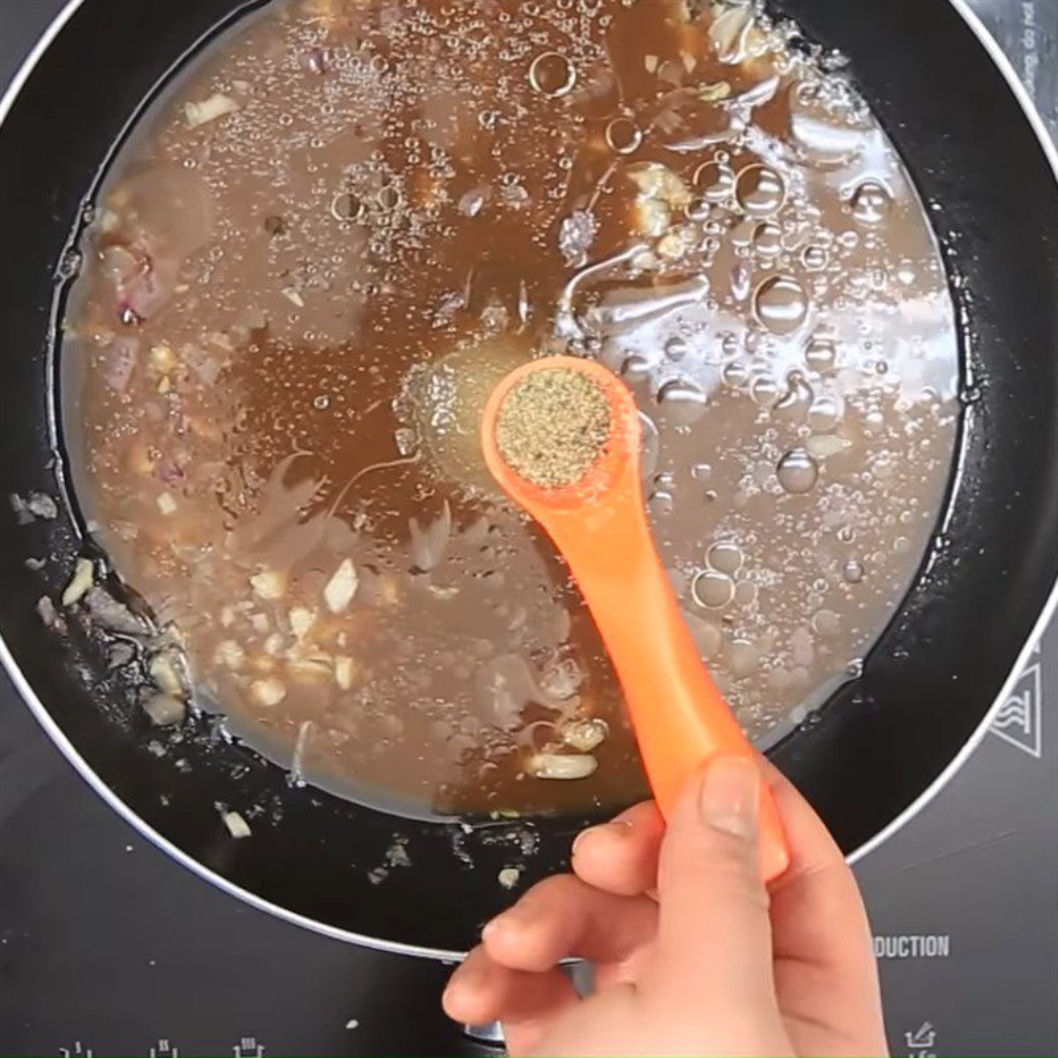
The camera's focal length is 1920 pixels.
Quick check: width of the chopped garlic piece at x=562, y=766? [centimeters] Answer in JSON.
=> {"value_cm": 0.5}
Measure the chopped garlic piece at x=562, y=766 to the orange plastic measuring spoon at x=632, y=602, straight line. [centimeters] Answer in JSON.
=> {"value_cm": 6.4}
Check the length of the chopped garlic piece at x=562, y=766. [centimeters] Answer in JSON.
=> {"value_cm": 1.5}
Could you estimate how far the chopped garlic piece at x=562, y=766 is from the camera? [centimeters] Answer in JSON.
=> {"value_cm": 42.2}
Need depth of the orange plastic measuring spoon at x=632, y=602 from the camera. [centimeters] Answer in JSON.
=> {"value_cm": 37.2}
